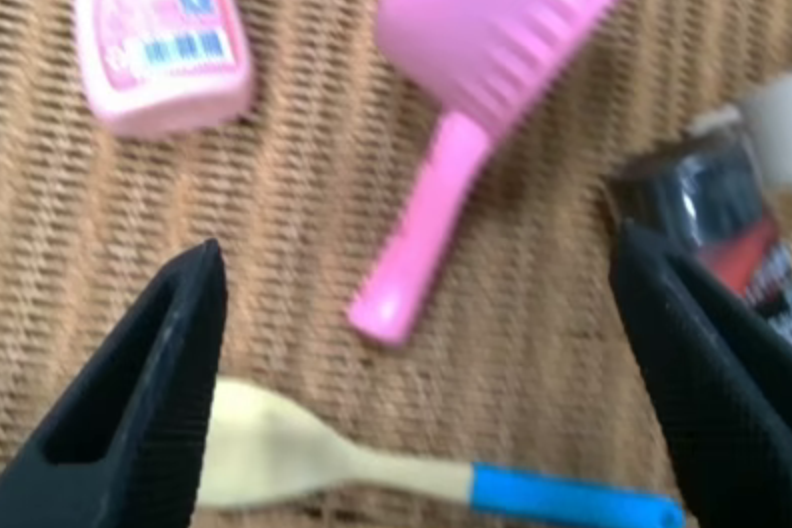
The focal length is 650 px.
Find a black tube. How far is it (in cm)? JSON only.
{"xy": [723, 219], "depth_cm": 20.6}
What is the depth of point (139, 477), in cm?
7.6
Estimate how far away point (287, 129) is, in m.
0.238
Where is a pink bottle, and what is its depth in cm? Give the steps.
Location: (155, 19)
Edge pixels: (76, 34), (233, 2)
Apparent size = sqrt((233 - 76)^2 + (34 - 2)^2) = 160 px
Actual size ≈ 5.0 cm
Depth = focal length * actual size / apparent size = 650 * 5.0 / 160 = 20.3 cm
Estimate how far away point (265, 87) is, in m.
0.239
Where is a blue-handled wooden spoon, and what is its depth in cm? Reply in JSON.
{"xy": [399, 483], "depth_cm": 20.9}
